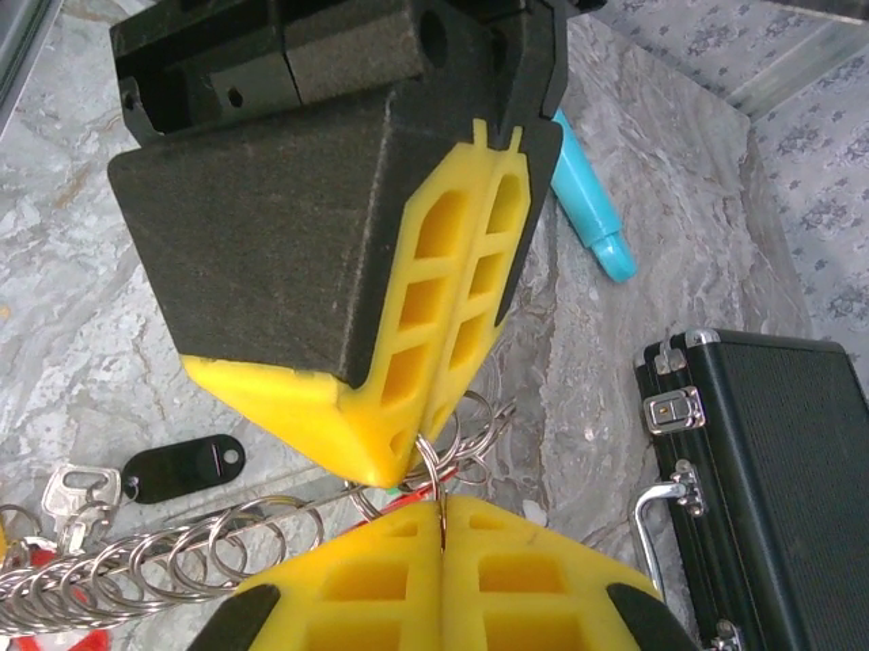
Can I get the width of the black tag near [182, 468]? Report lengths in cm. Answer: 2.1
Camera distance of the black tag near [182, 468]? Report lengths in cm. Answer: 22.1
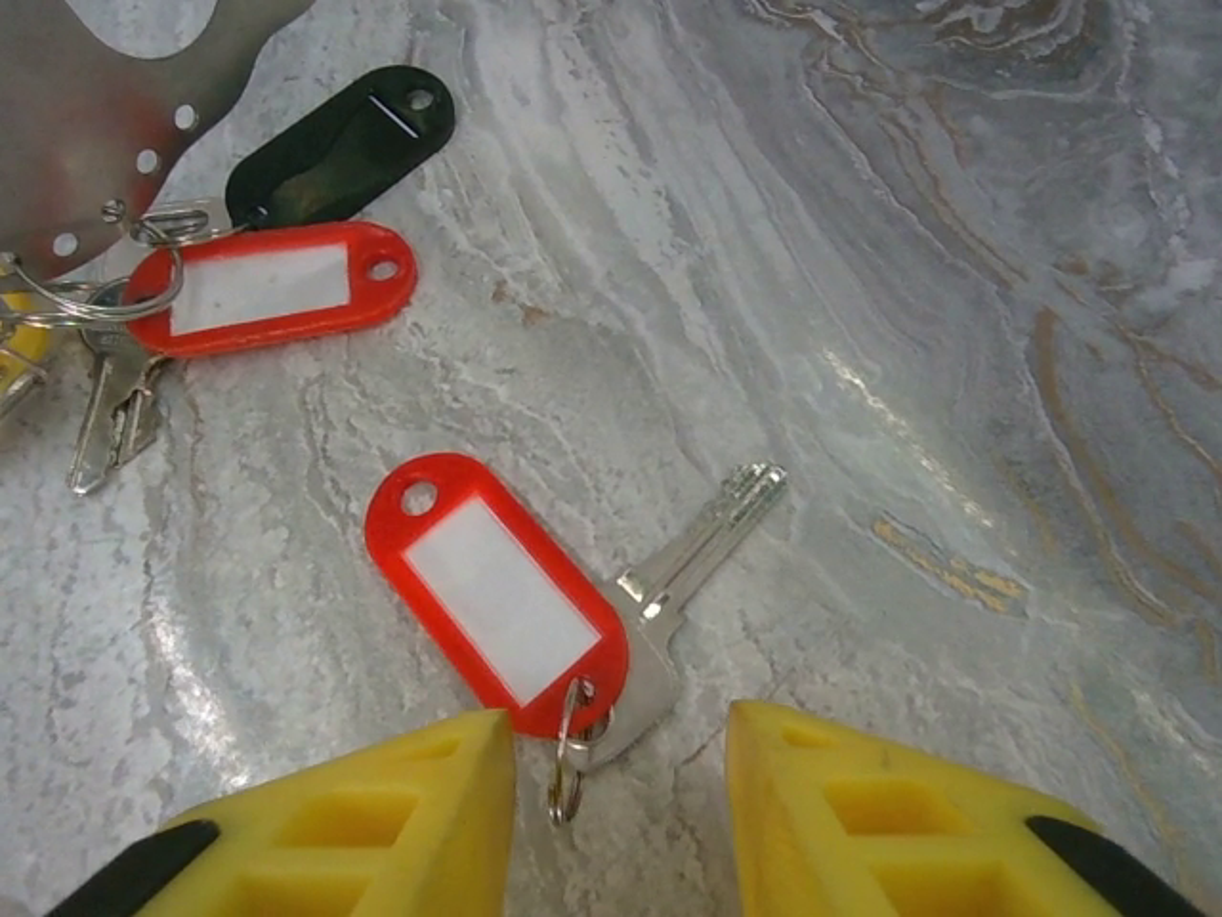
Can I get the width of the red-tagged key near [499, 593]? Report lengths in cm. Answer: 2.1
Camera distance of the red-tagged key near [499, 593]? Report lengths in cm. Answer: 10.8
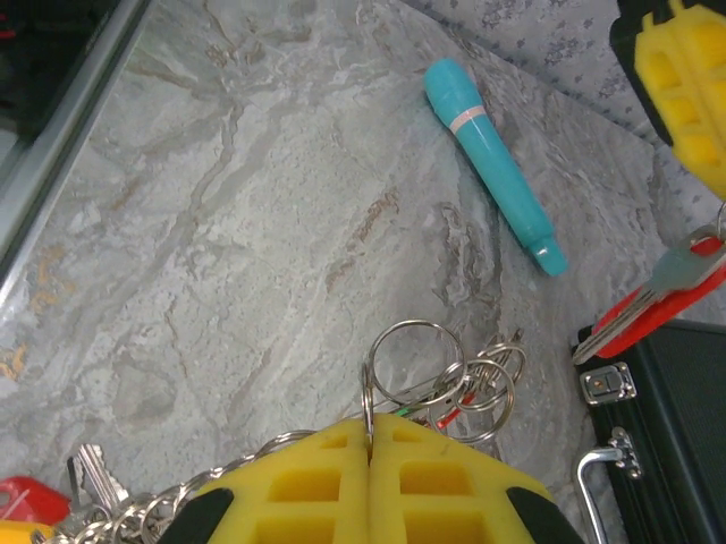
Can I get the width of the teal pen? Report lengths in cm. Answer: 3.4
Camera distance of the teal pen? Report lengths in cm. Answer: 42.4
